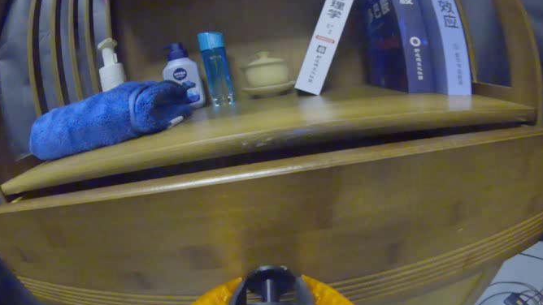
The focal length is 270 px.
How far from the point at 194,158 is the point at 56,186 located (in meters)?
0.137

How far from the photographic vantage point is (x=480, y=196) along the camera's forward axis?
0.130m

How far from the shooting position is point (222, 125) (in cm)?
21.3

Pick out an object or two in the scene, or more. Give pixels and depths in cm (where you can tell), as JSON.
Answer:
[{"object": "blue bottle", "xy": [216, 68], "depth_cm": 40.5}, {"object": "rolled blue towel", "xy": [105, 118], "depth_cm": 21.3}, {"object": "small lidded cup", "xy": [267, 73], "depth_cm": 38.4}, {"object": "countertop", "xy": [267, 123]}, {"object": "dark round knob", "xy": [268, 302]}, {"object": "pump bottle", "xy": [110, 66], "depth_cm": 37.6}]

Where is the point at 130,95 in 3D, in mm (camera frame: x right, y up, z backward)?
(-135, 67, -227)

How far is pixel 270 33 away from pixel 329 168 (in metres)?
0.445

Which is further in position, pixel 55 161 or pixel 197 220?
pixel 55 161

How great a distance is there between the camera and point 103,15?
39.2cm

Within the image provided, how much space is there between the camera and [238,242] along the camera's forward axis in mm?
126

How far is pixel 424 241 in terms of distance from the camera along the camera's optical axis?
0.135 meters

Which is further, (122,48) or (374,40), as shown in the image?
(122,48)

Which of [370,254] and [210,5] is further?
[210,5]

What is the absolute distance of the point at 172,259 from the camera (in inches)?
5.00

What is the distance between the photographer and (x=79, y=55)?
32.7 cm

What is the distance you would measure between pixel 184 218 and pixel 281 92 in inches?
12.59

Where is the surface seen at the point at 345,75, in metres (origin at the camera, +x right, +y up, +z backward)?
(0.138, 0.170, -0.470)

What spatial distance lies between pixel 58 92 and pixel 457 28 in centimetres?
50.9

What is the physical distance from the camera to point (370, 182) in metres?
0.121
